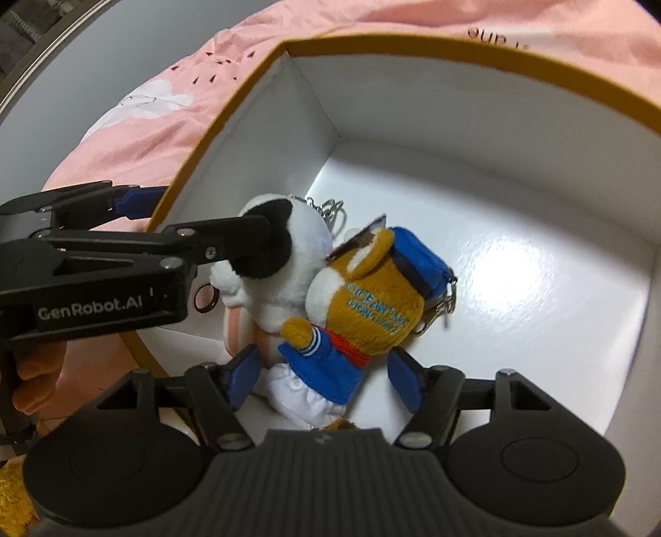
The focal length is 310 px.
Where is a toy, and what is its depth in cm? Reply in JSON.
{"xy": [363, 302], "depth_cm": 14.0}
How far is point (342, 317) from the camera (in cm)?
14.1
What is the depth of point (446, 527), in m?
0.03
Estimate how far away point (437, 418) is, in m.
0.07
